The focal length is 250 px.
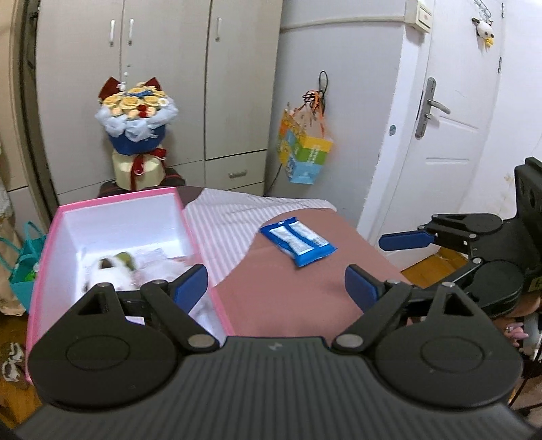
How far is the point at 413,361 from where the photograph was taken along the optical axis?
48 mm

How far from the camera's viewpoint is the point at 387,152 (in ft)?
2.44

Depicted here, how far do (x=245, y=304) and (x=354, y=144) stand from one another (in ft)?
2.20

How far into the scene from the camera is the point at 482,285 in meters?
0.12

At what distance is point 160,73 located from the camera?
811 mm

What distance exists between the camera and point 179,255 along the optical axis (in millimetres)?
399

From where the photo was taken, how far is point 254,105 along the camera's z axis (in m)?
1.14

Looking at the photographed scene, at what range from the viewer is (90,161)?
0.81m

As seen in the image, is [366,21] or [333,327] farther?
[366,21]

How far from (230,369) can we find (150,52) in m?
1.04

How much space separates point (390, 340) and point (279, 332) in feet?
0.95

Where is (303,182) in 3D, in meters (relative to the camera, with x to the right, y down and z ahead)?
(0.113, -0.099, 0.968)

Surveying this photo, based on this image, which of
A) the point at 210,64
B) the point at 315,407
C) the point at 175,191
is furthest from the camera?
the point at 210,64

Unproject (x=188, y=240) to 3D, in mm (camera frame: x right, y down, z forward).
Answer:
(-109, 41, 310)

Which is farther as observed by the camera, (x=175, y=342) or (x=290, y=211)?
(x=290, y=211)

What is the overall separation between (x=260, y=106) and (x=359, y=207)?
67.8 cm

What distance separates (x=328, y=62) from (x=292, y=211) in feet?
2.10

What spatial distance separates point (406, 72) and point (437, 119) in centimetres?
29.5

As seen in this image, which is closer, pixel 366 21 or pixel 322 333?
pixel 322 333

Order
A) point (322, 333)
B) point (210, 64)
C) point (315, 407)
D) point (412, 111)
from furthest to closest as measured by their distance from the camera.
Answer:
1. point (210, 64)
2. point (412, 111)
3. point (322, 333)
4. point (315, 407)

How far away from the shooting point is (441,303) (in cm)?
7.0

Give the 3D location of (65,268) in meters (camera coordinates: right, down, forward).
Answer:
(-0.313, 0.090, 0.276)

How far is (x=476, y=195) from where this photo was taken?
118.7cm
